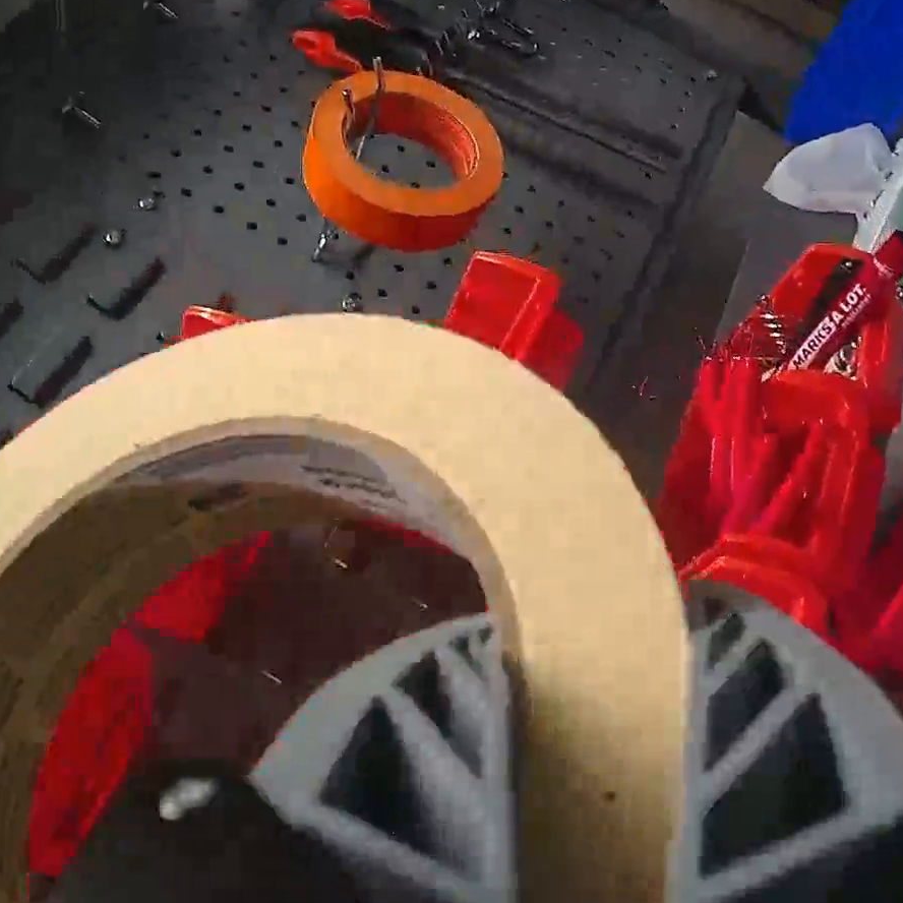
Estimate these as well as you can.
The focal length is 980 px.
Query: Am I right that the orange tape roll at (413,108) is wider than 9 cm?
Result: yes
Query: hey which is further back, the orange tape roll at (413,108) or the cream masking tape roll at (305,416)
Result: It's the orange tape roll.
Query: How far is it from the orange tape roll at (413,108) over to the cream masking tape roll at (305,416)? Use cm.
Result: Close to 51.6 cm.
